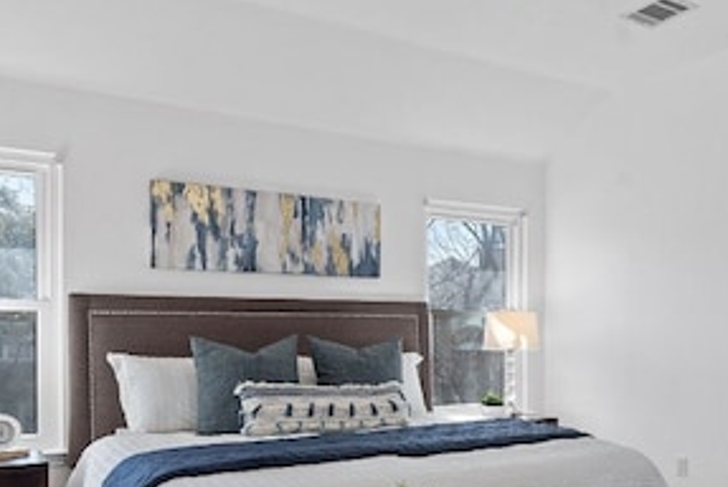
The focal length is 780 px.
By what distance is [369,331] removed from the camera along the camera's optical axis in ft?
16.0

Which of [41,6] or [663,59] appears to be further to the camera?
[663,59]

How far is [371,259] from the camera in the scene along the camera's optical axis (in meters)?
5.10

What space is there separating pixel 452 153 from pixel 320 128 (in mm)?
995

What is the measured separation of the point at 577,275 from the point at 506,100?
130 cm

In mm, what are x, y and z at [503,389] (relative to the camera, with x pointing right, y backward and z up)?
(1037, -5561, -1077)

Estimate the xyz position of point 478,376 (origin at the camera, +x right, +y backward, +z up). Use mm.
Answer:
(841, -5521, -973)

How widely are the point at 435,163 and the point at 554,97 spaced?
35.6 inches

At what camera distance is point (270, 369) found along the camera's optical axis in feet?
13.5

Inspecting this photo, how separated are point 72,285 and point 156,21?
54.9 inches

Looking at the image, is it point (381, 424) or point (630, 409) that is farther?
point (630, 409)

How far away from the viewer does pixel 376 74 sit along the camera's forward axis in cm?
470

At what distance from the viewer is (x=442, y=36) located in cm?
429

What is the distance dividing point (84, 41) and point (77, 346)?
149cm

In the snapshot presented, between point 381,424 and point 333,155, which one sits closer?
point 381,424

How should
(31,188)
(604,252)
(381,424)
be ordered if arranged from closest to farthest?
(381,424)
(31,188)
(604,252)

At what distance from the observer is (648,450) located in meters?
4.62

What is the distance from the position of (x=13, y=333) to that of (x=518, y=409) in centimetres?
320

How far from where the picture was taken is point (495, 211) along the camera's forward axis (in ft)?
18.5

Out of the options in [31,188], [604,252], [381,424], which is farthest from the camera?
[604,252]

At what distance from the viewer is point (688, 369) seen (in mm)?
4417

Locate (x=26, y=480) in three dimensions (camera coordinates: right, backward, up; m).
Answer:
(-1.46, -3.53, -1.06)
